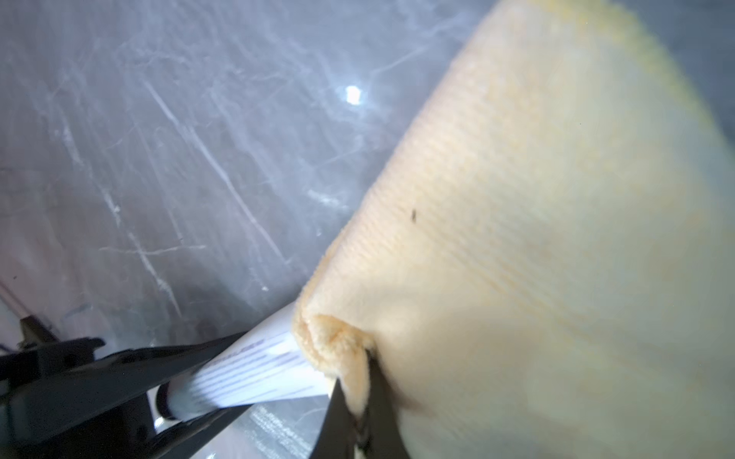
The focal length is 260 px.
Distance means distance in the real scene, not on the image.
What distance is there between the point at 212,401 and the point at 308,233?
3.48 inches

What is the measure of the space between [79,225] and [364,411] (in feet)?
0.92

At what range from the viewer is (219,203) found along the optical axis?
0.454ft

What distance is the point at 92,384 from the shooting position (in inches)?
4.19

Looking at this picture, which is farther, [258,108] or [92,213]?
[92,213]

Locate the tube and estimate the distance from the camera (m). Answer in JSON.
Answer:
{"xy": [259, 370], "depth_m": 0.108}

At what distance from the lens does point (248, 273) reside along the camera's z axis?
0.14 m

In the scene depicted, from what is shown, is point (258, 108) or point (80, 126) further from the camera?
point (80, 126)

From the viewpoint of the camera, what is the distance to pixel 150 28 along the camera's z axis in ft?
0.44

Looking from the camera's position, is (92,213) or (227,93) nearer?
(227,93)

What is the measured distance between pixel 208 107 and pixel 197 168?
0.103ft

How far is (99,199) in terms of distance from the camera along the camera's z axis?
192 millimetres

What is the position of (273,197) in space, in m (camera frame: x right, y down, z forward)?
(-0.040, -0.012, 0.122)

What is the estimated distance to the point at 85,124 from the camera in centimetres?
17.9

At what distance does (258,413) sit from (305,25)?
0.20 metres

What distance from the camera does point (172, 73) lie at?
0.13 metres

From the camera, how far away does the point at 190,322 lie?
17.4 centimetres

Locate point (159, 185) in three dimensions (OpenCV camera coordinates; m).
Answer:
(-0.122, -0.022, 0.157)
